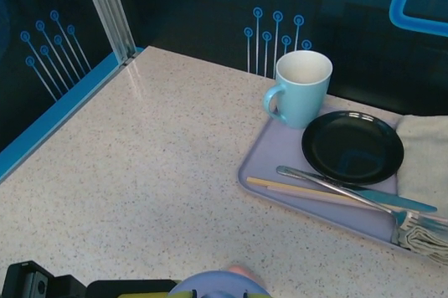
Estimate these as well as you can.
1. To pick up the round black plate located at (352, 147), how wide is it across in centimeters? Return JSON.
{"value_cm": 14.9}
2. Set the gripper width for the light blue ceramic mug located at (303, 70): how wide is it in centimeters? Return JSON.
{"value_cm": 7.9}
3. Please estimate the real-world length of the light blue ceramic mug located at (303, 70), taking its longest visible dimension. Use centimeters. Return JSON.
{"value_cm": 11.7}
4. How far does the camera sit from the white cloth located at (434, 173) in centimeters? Return JSON.
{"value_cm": 45.9}
5. What's the distance from my viewpoint to the teal-handled knife located at (378, 196) in centimeters? Return JSON.
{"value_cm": 45.8}
